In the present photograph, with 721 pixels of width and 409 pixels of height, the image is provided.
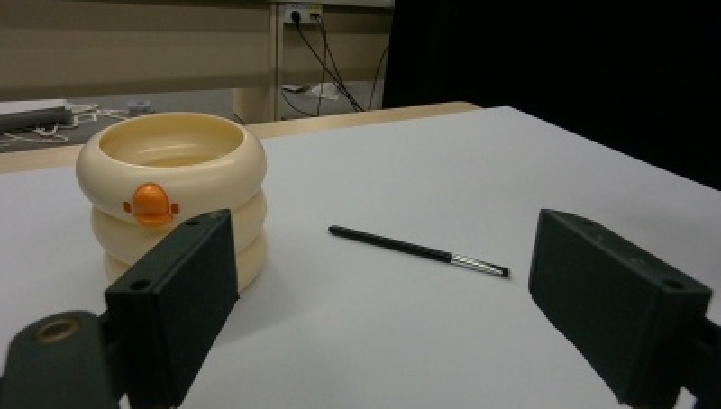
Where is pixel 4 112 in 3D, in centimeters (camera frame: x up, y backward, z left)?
(46.3, -192.4, 179.3)

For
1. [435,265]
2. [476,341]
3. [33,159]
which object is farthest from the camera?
[33,159]

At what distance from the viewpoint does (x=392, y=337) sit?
0.815ft

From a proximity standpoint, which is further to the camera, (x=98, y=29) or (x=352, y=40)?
(x=352, y=40)

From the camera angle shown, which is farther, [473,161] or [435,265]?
[473,161]

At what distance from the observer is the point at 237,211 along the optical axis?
0.742 feet

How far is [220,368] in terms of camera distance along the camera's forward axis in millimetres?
214

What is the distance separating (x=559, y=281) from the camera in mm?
89

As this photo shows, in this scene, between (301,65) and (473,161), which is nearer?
(473,161)

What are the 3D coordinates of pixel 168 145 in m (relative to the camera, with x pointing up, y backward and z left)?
(0.040, -0.260, 0.129)

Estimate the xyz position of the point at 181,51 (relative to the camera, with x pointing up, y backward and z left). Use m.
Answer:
(0.618, -1.556, 0.723)

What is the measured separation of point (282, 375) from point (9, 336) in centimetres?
15.3

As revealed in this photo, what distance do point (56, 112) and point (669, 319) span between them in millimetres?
2626

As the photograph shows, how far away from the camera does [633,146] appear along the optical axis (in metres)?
0.929

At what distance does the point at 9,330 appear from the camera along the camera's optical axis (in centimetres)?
21.5

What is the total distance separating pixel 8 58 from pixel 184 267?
1.781m

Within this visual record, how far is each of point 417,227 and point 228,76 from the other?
159.9cm

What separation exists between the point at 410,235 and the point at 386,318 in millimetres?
101

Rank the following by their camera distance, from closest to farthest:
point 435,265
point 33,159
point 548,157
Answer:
point 435,265
point 33,159
point 548,157

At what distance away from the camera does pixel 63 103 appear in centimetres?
206.4

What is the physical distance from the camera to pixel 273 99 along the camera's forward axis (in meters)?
1.865

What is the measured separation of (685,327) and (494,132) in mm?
576

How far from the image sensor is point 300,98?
236.5 cm
